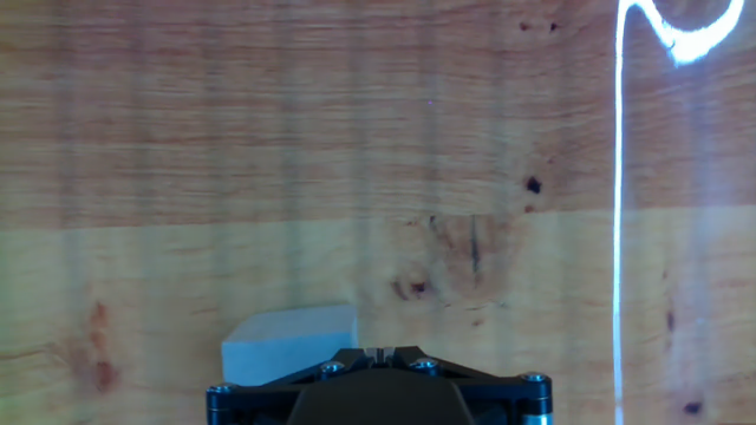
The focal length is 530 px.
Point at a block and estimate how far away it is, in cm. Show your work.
Location: (289, 344)
Edge pixels: (223, 361), (356, 317)
Apparent size = sqrt((356 - 223)^2 + (361 - 317)^2) = 140 px
True size: about 6.7 cm
Distance from the camera = focal length * true size / apparent size = 530 * 6.7 / 140 = 25.4 cm
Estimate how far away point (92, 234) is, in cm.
29.8
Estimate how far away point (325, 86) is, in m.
0.30
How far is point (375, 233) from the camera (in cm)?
30.9
